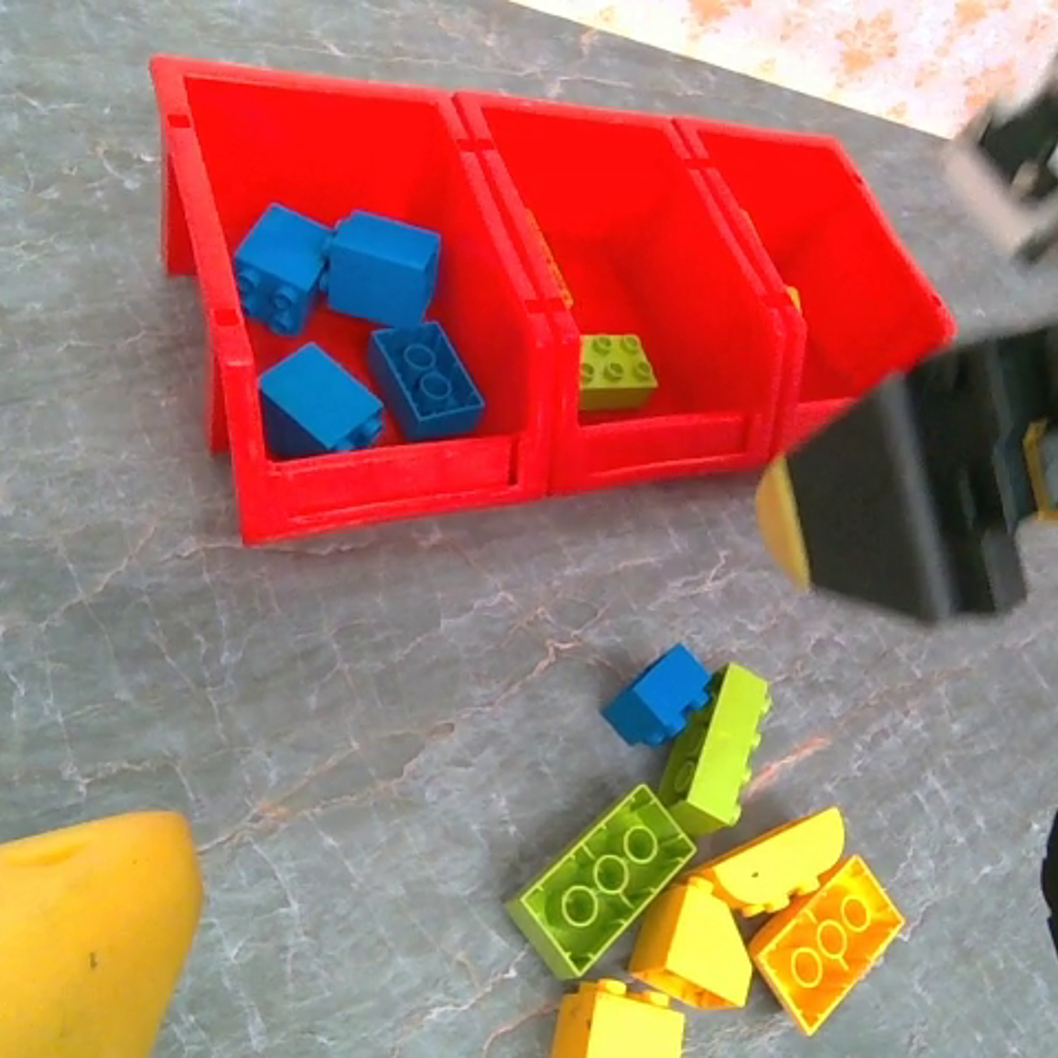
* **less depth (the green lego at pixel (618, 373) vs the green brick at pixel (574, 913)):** The green brick
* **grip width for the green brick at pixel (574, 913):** 1.3 in
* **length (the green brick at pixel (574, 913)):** 2.6 in
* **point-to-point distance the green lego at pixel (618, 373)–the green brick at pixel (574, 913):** 9.5 in
